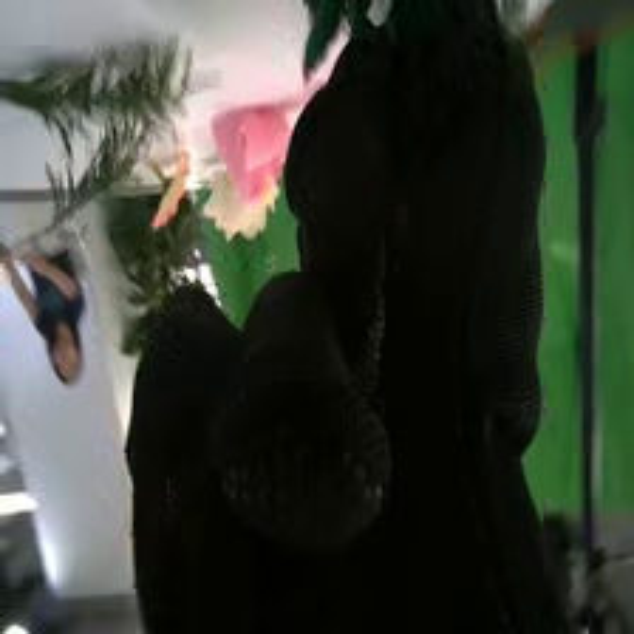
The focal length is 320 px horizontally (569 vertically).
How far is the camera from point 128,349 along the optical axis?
2.836 metres

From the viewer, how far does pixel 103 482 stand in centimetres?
280.8

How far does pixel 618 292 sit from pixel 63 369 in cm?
321.9

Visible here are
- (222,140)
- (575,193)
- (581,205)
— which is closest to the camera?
(222,140)

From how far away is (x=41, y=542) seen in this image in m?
2.928

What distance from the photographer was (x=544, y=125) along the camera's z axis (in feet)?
3.853

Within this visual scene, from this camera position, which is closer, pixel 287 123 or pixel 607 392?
pixel 287 123

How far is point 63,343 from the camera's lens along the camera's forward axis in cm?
229.7

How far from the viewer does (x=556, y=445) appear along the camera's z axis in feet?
4.336

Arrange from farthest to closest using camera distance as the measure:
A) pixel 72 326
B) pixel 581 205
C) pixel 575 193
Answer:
pixel 72 326
pixel 575 193
pixel 581 205

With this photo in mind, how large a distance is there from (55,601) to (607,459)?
14.144ft

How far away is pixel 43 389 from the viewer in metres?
2.720

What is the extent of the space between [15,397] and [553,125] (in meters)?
3.927

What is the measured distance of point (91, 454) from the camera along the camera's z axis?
277.8 centimetres

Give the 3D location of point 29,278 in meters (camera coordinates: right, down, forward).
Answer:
(-2.038, -0.141, 2.225)

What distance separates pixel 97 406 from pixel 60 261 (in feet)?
2.618

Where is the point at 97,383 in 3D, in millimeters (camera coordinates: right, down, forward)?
(-1887, 329, 2690)

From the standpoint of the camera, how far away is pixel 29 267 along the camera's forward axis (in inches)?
84.45

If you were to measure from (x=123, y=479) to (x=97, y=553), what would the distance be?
0.532m

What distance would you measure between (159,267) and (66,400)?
1018mm

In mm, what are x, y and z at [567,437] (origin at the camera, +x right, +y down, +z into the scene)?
(1028, 287, 1315)

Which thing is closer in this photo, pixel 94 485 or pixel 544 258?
pixel 544 258

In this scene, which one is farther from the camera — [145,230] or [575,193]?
[145,230]
